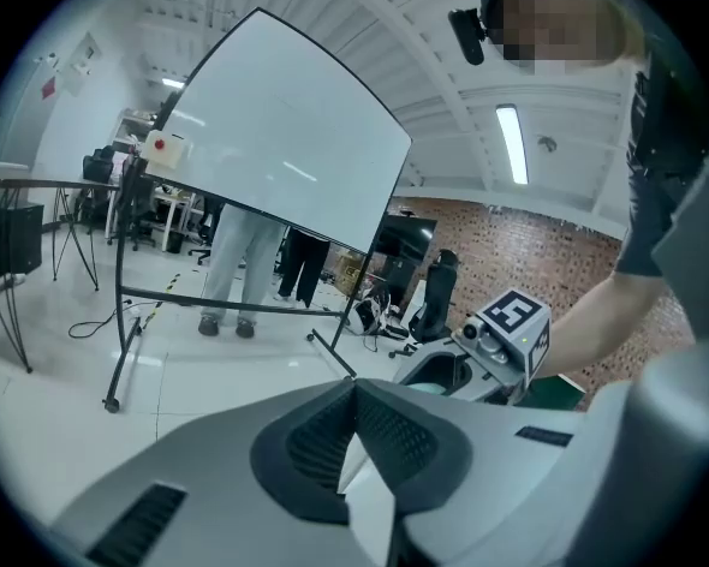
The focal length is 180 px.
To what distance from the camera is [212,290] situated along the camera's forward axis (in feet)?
3.519

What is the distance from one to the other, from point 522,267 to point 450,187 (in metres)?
2.290

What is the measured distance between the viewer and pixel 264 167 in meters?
0.712

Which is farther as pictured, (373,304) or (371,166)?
(373,304)

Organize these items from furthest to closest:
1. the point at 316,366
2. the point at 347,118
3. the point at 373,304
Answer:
the point at 373,304
the point at 316,366
the point at 347,118

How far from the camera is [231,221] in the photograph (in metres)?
0.999

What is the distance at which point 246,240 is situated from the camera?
109.8 centimetres

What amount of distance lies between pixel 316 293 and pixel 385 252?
5.135ft

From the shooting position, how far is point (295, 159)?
0.783 metres

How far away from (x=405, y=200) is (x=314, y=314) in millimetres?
4234

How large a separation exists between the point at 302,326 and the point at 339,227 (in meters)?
1.253

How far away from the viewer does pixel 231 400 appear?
0.775 metres

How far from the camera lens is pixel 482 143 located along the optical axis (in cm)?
215.1

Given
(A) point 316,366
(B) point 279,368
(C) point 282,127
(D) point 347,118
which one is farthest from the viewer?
(A) point 316,366

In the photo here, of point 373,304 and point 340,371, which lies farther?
point 373,304

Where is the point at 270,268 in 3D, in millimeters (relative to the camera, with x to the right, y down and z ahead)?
(-625, -114, 1292)

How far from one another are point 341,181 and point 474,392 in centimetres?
112.2

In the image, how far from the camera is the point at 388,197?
1.281 metres

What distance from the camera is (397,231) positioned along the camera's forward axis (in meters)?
3.443

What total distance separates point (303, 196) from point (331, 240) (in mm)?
318

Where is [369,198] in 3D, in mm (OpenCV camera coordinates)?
(101, -578, 1171)

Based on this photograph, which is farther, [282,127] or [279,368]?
[279,368]

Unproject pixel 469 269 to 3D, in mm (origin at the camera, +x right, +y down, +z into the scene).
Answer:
(2161, -265, 3092)
